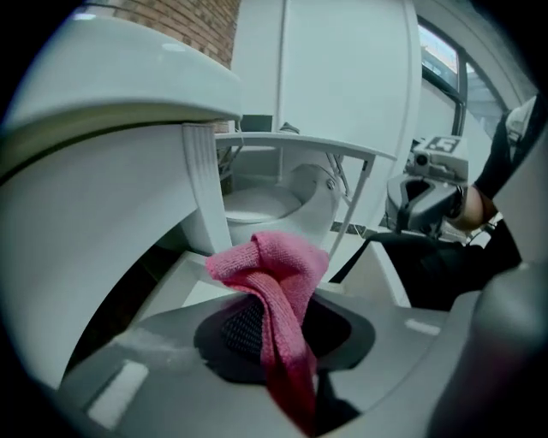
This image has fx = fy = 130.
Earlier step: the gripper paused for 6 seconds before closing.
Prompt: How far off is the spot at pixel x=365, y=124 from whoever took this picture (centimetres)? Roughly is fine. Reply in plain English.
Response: Roughly 70 centimeters from the viewpoint.

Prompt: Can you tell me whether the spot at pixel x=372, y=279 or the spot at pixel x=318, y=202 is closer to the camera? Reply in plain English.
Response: The spot at pixel x=372, y=279, by the look of it.

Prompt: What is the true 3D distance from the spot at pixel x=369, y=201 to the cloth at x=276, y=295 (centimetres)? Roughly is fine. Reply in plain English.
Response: Somewhere around 128 centimeters.

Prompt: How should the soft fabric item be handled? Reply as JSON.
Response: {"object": "fabric item", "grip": "pinch a bunched fold", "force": "gentle", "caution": "keep the hanging end from snagging"}

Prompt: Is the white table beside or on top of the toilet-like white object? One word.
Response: Beside

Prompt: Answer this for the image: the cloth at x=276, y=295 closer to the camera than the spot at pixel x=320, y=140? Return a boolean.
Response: true

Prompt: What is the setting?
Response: It is an indoor room with white walls, white furniture and a patch of brick wall.

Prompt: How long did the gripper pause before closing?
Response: 6 seconds

